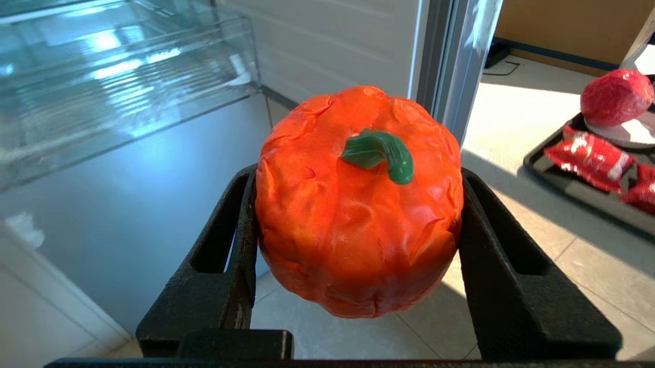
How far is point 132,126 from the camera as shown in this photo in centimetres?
58.1

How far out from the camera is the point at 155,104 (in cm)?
59.3

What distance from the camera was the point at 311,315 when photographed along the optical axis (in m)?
1.20

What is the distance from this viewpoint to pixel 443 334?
3.653 feet

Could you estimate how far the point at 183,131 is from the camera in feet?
2.66

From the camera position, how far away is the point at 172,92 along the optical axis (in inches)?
23.82
